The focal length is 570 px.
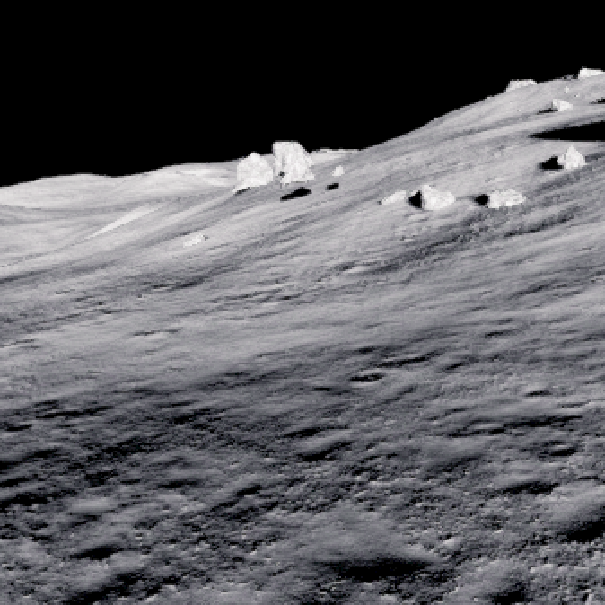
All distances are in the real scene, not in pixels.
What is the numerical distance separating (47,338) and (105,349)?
6177mm

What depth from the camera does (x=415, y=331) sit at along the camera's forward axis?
15.3m

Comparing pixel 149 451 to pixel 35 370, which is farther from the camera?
pixel 35 370

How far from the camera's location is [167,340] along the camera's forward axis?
2091 cm

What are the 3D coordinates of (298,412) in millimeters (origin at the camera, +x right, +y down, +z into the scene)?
(-122, 2191, 11690)

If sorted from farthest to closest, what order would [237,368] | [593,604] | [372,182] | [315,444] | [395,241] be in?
1. [372,182]
2. [395,241]
3. [237,368]
4. [315,444]
5. [593,604]

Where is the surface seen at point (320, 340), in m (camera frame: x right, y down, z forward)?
(0.44, 1.05, 16.51)

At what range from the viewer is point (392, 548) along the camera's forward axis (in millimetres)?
6937

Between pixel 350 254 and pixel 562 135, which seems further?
pixel 562 135

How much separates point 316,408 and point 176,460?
9.67 feet

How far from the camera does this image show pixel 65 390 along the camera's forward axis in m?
16.9

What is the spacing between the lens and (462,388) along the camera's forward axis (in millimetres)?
11241

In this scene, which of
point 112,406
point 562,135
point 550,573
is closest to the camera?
point 550,573

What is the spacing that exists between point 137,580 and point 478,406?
6224 mm

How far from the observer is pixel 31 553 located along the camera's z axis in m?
8.14

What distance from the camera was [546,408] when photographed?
9.76 m

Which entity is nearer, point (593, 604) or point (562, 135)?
point (593, 604)

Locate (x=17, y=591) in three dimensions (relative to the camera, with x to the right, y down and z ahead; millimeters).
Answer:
(-3718, 3740, 7271)

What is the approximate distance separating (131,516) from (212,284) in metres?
22.1

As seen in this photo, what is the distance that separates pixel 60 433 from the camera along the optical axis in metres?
13.2

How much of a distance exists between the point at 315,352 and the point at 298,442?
5.35 meters

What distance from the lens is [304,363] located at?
1482 cm

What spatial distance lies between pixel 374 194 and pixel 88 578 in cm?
3751
